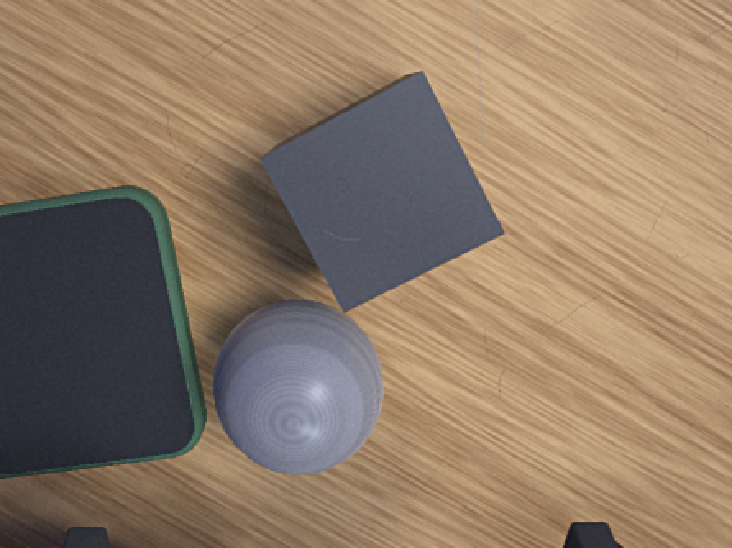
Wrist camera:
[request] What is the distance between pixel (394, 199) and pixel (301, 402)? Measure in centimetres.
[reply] 4.6
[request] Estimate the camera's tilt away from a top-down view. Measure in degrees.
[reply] 15
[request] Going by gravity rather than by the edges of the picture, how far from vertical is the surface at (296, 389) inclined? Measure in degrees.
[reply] 68
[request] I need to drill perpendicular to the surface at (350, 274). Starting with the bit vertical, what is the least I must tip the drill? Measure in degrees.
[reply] 0
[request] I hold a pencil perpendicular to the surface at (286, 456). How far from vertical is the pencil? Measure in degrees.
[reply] 27
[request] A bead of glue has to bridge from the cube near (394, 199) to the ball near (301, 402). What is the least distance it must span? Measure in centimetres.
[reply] 0.5
